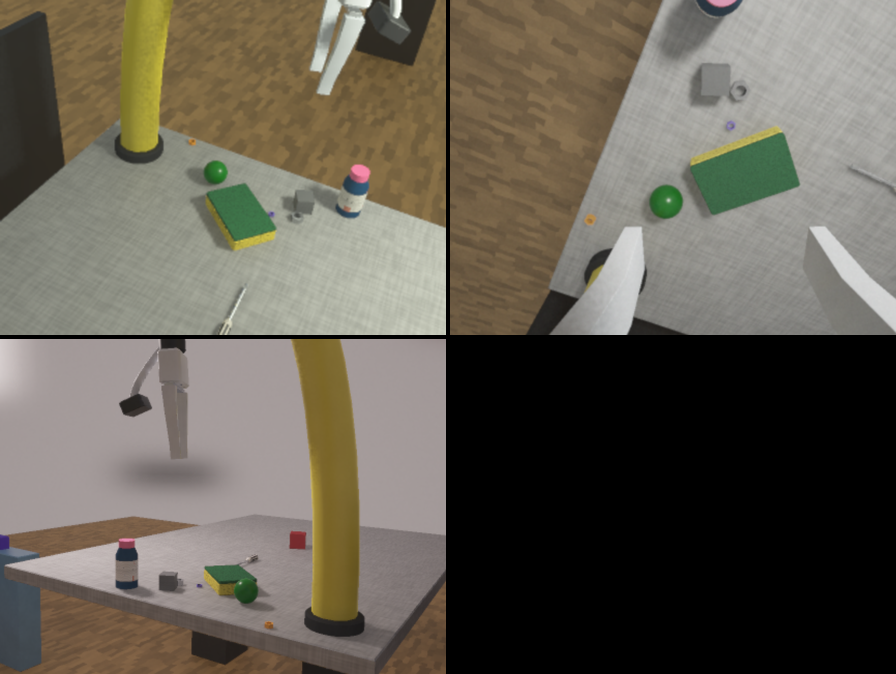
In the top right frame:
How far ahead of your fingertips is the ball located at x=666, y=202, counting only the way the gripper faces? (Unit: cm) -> 21.5 cm
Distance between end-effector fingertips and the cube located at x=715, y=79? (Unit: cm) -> 21.7 cm
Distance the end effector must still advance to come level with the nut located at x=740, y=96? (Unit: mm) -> 237 mm
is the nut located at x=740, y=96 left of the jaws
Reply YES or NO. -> NO
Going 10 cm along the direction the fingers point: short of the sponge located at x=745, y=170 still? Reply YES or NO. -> YES
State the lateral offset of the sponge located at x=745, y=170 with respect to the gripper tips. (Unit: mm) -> right: 47 mm
